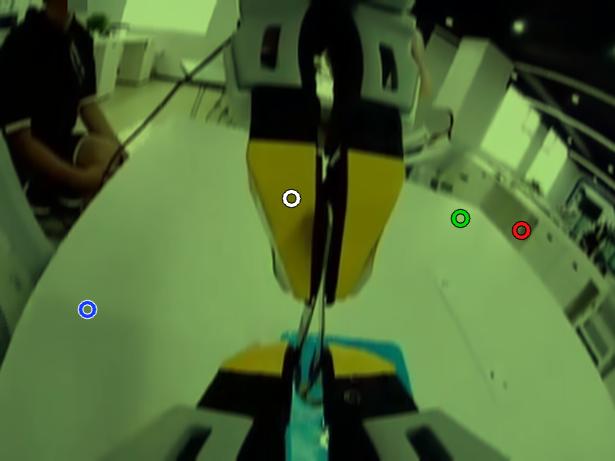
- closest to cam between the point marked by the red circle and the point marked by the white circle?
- The point marked by the white circle
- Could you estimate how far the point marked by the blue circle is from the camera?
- 20 cm
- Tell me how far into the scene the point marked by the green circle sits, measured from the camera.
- 82 cm
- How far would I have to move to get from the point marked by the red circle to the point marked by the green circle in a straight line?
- 246 cm
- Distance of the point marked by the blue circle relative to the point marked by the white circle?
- 26 cm
